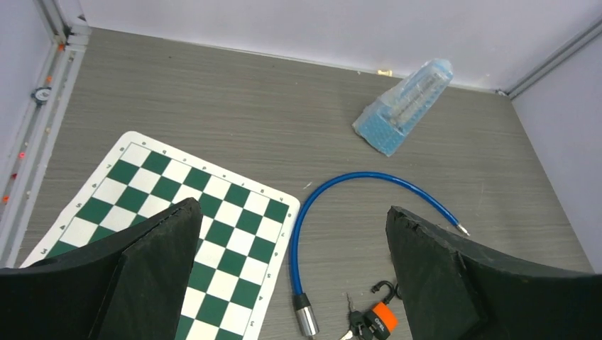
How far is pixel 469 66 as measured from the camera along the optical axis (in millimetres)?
849

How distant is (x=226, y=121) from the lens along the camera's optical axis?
1.979 feet

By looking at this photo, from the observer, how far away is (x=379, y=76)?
0.800 m

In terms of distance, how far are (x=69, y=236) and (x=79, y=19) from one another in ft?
1.495

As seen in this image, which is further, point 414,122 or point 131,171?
point 414,122

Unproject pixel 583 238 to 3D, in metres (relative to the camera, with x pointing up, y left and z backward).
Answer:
(-0.164, -0.685, -0.735)

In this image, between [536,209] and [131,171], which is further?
[536,209]

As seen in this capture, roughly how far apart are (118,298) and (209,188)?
0.471 meters

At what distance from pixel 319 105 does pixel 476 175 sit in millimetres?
417

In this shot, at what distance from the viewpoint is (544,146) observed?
2.778 ft

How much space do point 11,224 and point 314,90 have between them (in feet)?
1.921

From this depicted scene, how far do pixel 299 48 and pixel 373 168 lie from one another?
1.108 ft

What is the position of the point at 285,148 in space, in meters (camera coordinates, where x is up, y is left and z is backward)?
(0.045, 0.030, -0.614)

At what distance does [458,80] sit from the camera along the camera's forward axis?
2.924ft

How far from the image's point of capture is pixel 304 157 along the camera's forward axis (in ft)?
2.027

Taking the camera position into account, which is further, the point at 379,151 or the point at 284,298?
the point at 379,151

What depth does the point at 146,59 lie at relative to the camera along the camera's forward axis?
2.025 ft

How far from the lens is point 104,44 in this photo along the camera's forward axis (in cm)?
60.4

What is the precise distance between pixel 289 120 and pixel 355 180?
0.187 metres

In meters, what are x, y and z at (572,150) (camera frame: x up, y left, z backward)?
(0.053, -0.703, -0.785)

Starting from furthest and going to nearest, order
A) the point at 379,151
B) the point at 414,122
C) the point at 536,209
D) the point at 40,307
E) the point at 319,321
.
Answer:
1. the point at 536,209
2. the point at 379,151
3. the point at 414,122
4. the point at 319,321
5. the point at 40,307

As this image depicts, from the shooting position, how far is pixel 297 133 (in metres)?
0.639

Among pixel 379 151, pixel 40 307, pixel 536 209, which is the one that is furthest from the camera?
pixel 536 209
